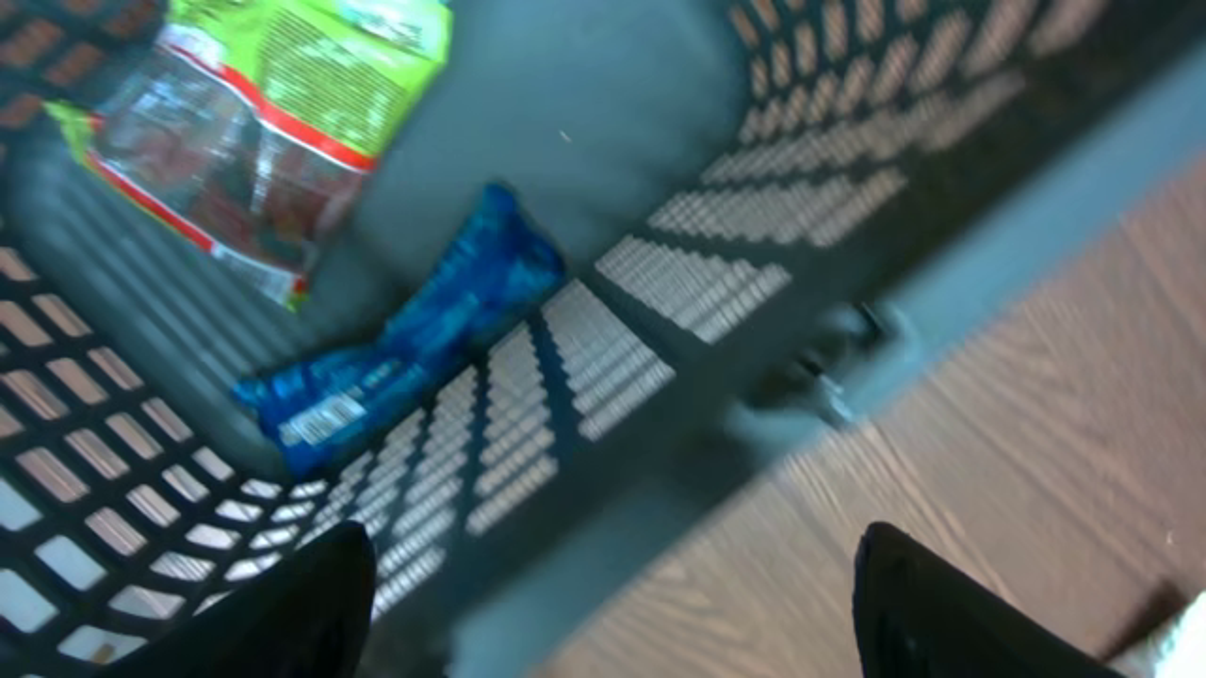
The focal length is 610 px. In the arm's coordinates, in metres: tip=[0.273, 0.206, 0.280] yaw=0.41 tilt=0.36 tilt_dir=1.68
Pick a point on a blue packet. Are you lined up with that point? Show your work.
Blue packet: at (345, 394)
Where the gripper would land: (590, 519)
Offset right in the image: about -0.105 m
Offset up in the image: about -0.020 m (measured parallel to the ground, though from here the point appears above the landing spot)
Image right, in the arm's axes = (cos(yaw), sin(yaw)) = (cos(0.41), sin(0.41)) = (0.917, 0.399)
Image up, in the arm's axes = (-sin(yaw), cos(yaw)) = (-0.399, 0.917)
Move = offset right * image right + offset up * image up = -0.105 * (0.917, 0.399) + (-0.020) * (-0.399, 0.917) = (-0.088, -0.060) m
Target = tip + move = (0.273, 0.206) + (-0.088, -0.060) = (0.185, 0.146) m
Distance to move = sqrt((-0.088)^2 + (-0.060)^2) = 0.107 m
Lined up (within 0.02 m)? 0.107 >= 0.02, so no
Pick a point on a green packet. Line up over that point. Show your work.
Green packet: at (236, 138)
Where the gripper would land: (590, 519)
Offset right in the image: about -0.147 m
Offset up in the image: about 0.102 m
Image right, in the arm's axes = (cos(yaw), sin(yaw)) = (cos(0.41), sin(0.41)) = (0.917, 0.399)
Image up, in the arm's axes = (-sin(yaw), cos(yaw)) = (-0.399, 0.917)
Move = offset right * image right + offset up * image up = -0.147 * (0.917, 0.399) + 0.102 * (-0.399, 0.917) = (-0.175, 0.035) m
Target = tip + move = (0.273, 0.206) + (-0.175, 0.035) = (0.098, 0.241) m
Distance to move = sqrt((-0.175)^2 + 0.035^2) = 0.178 m
Already lined up (within 0.02 m)? 0.178 >= 0.02, so no
